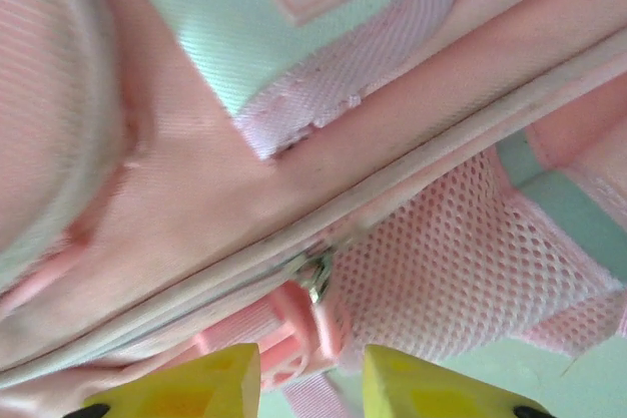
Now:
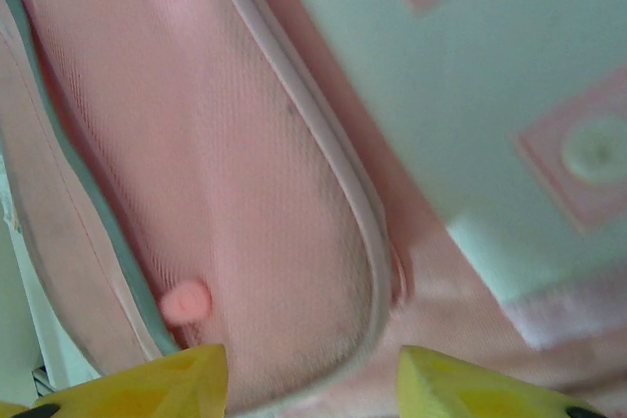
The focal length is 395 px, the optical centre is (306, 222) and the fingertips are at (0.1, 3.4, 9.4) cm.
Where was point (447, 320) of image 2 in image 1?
[191, 160]
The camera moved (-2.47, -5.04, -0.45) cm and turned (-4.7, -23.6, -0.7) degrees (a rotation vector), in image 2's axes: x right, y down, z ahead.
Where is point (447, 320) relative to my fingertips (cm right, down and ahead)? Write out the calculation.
Match in image 1: (191, 160)
Lens distortion: small
With the camera's turn undone = (191, 160) rotated by (4.7, 23.6, 0.7) degrees = (358, 128)
Shift in y = 128 - 320 = -192 px
Pixels from centre = 128 - 222 = -94 px
Depth = (focal length * move down - pixels from centre * move ahead) / shift = (395 * (-5.04) - (-94) * (-0.45)) / (-192) = (-1990.8 - 42.3) / (-192) = -2033.1 / (-192) = 10.6 cm
Right of the camera = (x - centre x) * depth / focal length = (447 - 306) * 10.6 / 395 = 3.8 cm
Down from the camera = (y - centre y) * depth / focal length = (320 - 222) * 10.6 / 395 = 2.6 cm
Offset = (right, down, depth) - fingertips = (3.8, 2.6, 10.6) - (0.1, 3.4, 9.4) = (3.7, -0.8, 1.2) cm
Between the fingers? maybe
